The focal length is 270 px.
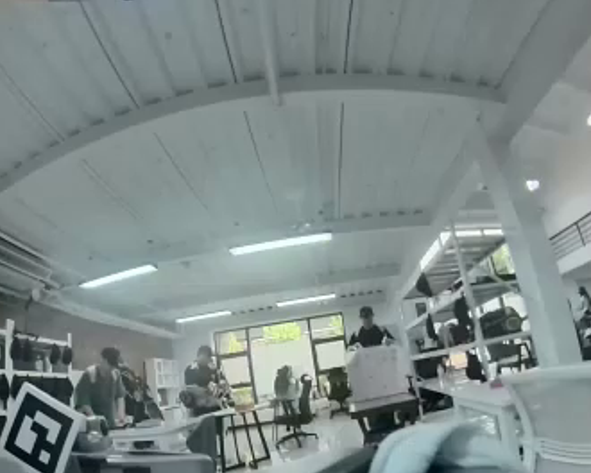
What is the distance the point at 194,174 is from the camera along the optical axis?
2663 millimetres

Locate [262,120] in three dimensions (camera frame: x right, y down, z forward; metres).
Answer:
(-0.280, -0.891, 2.204)

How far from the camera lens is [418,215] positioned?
11.057ft

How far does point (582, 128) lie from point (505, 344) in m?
7.363

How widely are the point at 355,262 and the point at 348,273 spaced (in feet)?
0.895

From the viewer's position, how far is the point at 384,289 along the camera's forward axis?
201.60 inches

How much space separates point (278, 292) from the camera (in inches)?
198.76

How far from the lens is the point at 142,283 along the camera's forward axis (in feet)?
15.362

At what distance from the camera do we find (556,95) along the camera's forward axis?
436.2 cm

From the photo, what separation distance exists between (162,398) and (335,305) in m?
4.176

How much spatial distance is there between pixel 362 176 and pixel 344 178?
186 mm

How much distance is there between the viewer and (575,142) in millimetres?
4931

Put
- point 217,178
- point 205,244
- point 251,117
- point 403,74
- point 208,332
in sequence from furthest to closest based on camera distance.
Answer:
point 208,332
point 205,244
point 217,178
point 251,117
point 403,74

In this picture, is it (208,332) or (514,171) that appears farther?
(208,332)

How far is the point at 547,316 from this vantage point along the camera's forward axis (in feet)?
3.921

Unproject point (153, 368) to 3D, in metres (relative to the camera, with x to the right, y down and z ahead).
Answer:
(-3.100, 2.466, 5.227)

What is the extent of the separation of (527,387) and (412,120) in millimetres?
2197

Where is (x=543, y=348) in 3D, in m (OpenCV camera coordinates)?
(1.641, 0.683, 1.188)

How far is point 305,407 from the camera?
378.4 cm

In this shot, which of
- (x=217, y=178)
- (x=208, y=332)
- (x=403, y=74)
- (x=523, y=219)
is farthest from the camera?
(x=208, y=332)

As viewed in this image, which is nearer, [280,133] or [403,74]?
[403,74]

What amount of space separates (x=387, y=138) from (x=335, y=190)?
852 mm

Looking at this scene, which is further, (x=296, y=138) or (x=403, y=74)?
(x=296, y=138)
